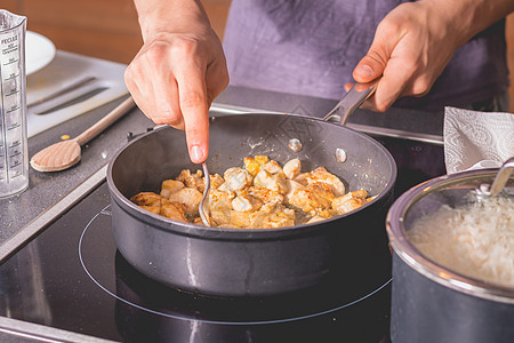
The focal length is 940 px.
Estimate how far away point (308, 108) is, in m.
1.166
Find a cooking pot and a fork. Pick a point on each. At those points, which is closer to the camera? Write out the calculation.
Cooking pot: pixel (256, 246), depth ~ 73.9 cm
Fork: pixel (206, 197), depth ~ 87.3 cm
Compare the depths: 73.9 < 87.3
Closer to the camera: cooking pot
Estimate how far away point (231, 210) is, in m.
0.886
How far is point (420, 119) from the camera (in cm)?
113.0
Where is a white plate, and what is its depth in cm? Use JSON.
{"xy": [38, 52], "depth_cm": 123.3}
